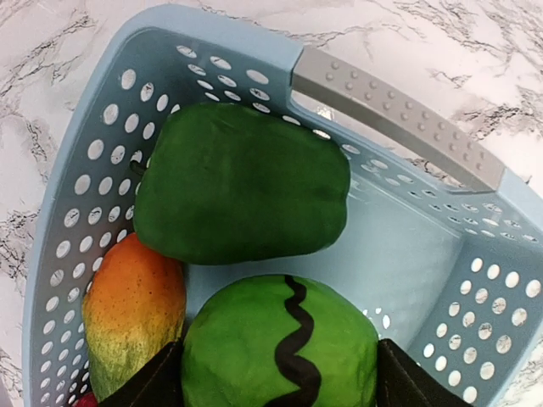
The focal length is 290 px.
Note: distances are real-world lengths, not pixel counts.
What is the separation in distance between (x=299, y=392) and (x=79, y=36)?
0.26m

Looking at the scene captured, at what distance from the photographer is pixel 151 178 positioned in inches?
3.85

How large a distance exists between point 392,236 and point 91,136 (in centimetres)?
16.0

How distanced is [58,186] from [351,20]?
0.19 m

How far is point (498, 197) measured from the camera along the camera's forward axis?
0.262 feet

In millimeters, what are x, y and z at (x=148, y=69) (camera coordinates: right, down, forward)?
(-50, -55, 96)

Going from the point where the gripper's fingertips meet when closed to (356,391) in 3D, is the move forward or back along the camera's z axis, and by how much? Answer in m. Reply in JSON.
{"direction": "back", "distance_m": 0.023}

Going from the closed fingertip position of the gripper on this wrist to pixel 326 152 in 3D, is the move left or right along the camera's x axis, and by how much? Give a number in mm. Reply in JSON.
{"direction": "right", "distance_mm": 19}

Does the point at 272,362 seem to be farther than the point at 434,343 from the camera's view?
No

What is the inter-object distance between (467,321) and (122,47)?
0.20 m

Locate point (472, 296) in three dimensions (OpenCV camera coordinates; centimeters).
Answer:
(11.2, 5.0, 13.3)

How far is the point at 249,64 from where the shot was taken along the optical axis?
8.4 cm

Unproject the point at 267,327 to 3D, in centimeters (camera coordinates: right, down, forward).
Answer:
(-0.3, 3.4, 7.7)

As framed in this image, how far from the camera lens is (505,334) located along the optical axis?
0.10 m

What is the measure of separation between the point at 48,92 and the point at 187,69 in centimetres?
15.8

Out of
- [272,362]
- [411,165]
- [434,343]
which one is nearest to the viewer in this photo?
[272,362]

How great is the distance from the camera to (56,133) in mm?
166

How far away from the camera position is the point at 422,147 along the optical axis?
8.2 cm

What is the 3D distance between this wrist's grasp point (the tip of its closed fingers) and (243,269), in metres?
0.08

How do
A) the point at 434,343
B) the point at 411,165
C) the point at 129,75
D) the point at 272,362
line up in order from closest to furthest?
the point at 272,362
the point at 129,75
the point at 411,165
the point at 434,343

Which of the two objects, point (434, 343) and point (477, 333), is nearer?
point (477, 333)

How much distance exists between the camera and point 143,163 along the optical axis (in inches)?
5.17

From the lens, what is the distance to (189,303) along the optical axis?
166mm

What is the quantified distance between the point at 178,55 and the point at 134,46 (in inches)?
0.72

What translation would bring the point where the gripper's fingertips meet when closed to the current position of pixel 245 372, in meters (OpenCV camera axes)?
(-0.009, -0.010, -0.025)

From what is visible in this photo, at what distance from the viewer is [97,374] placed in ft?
0.38

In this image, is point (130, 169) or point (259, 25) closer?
point (130, 169)
